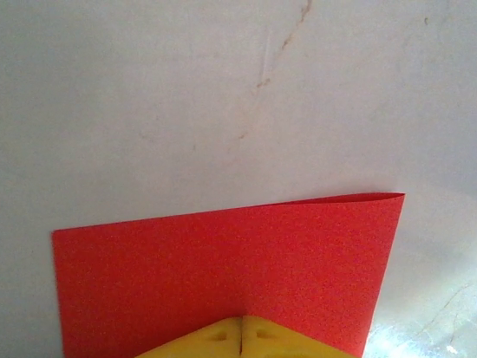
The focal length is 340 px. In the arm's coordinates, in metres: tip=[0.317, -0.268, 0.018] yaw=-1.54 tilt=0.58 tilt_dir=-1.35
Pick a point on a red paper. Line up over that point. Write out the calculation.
Red paper: at (299, 264)
Where the gripper would land: (240, 333)
Offset right in the picture ≈ 0.019 m
Offset up in the picture ≈ 0.016 m
Picture right, in the arm's axes = (cos(yaw), sin(yaw)) = (cos(-1.54), sin(-1.54)) = (0.031, -1.000)
Picture up, in the arm's axes = (-sin(yaw), cos(yaw)) = (1.000, 0.031)
Move = offset right × picture right + offset up × picture up = 0.019 × (0.031, -1.000) + 0.016 × (1.000, 0.031) = (0.017, -0.019) m
Goal = tip + move = (0.317, -0.268) + (0.017, -0.019) = (0.334, -0.287) m
Distance to move = √(0.017² + (-0.019)²) = 0.025 m
Lined up before moving (within 0.02 m)? 0.025 ≥ 0.02, so no
